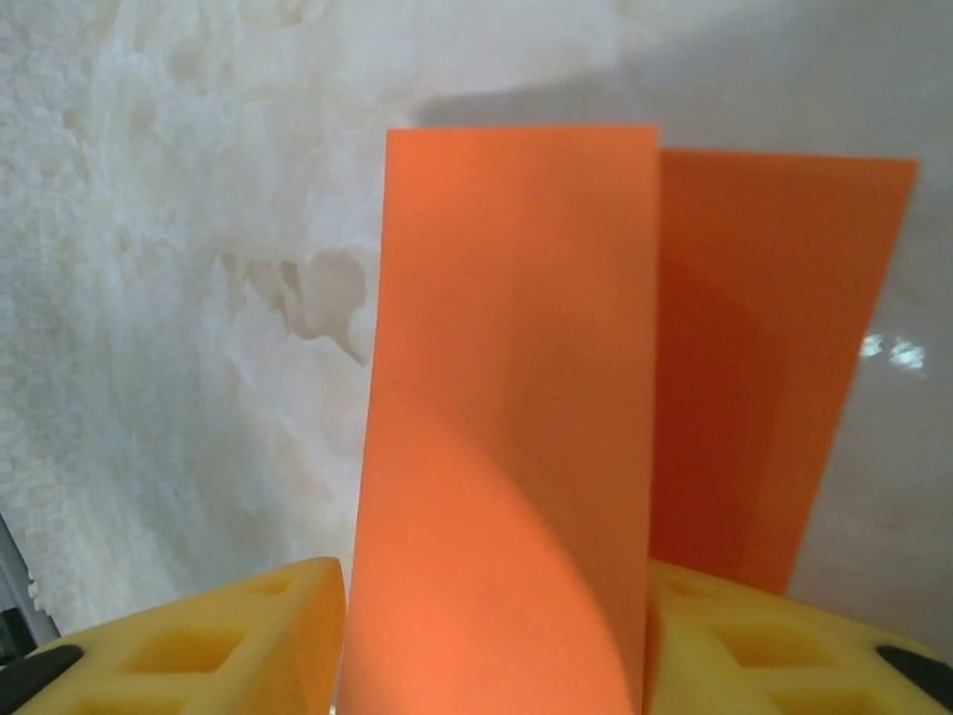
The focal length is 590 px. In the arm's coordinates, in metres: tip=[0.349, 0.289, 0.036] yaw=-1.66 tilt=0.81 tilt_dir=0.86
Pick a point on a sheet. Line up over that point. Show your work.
Sheet: at (508, 419)
Spot straight below the gripper: (481, 585)
Gap right in the image ≈ 0.011 m
Gap up in the image ≈ 0.027 m
Image right, in the arm's axes = (cos(yaw), sin(yaw)) = (cos(-1.66), sin(-1.66)) = (-0.089, -0.996)
Image up, in the arm's axes = (-sin(yaw), cos(yaw)) = (0.996, -0.089)
Move = gap right × image right + gap up × image up = 0.011 × (-0.089, -0.996) + 0.027 × (0.996, -0.089) = (0.026, -0.013) m
Target = tip + move = (0.349, 0.289) + (0.026, -0.013) = (0.375, 0.276) m
Distance to move = √(0.026² + (-0.013)²) = 0.029 m
Lined up to begin with (within 0.02 m)? 0.029 ≥ 0.02, so no
